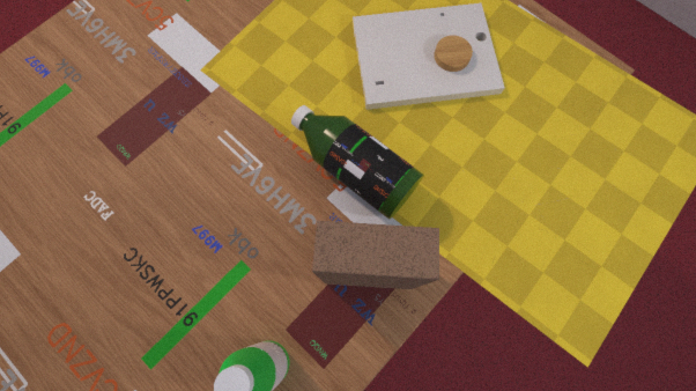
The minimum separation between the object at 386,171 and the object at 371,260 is 3.6 cm.
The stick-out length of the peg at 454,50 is 1.2 cm.
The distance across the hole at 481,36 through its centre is 1.6 cm.
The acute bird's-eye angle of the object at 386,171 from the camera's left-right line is 40°.
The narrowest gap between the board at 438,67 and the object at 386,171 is 4.8 cm.
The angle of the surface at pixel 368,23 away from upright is 90°.
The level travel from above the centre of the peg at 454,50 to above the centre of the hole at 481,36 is 5.6 cm.
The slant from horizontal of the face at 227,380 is 0°.
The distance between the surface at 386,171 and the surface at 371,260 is 14.3 cm.
